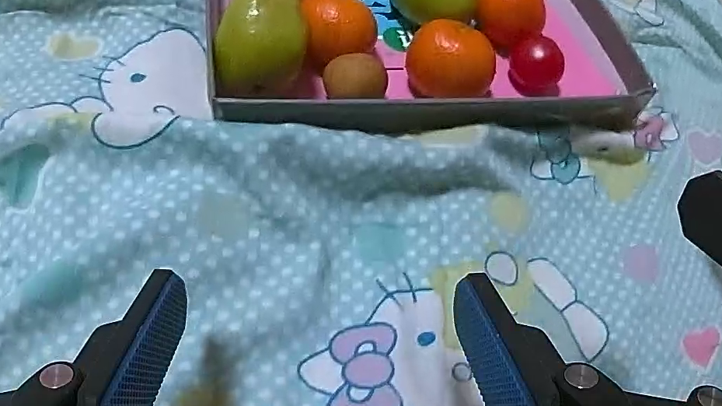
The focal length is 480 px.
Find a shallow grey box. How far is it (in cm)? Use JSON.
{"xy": [412, 111], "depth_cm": 18.7}
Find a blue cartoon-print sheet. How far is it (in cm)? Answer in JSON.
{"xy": [39, 120], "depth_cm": 16.8}
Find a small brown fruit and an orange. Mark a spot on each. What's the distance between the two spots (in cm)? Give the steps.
Small brown fruit: pixel (355, 75), depth ≈ 20.0 cm
Orange: pixel (338, 27), depth ≈ 20.6 cm
Offset across the image ≈ 2.4 cm
Depth offset = 20.6 − 20.0 = 0.6 cm
Distance = √(offset across the image² + depth offset²) = √(2.4² + 0.6²) = 2.5 cm
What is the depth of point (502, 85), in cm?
23.7
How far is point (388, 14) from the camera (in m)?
0.259
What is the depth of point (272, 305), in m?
0.162
